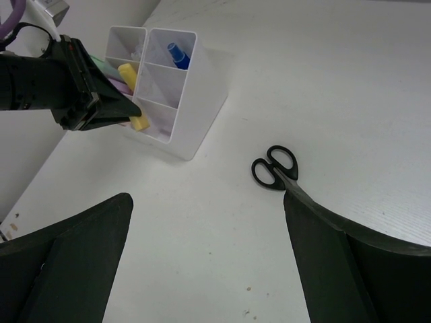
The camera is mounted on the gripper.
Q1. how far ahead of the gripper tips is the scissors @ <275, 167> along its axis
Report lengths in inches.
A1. In the gripper's forward direction, the gap from the tips to the scissors @ <275, 167> measures 6.2 inches.

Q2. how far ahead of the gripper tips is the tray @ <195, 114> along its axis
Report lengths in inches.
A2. In the gripper's forward direction, the gap from the tips to the tray @ <195, 114> measures 9.5 inches.

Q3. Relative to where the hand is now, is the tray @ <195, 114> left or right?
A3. To grasp the tray @ <195, 114>, the jaws have to slide left.

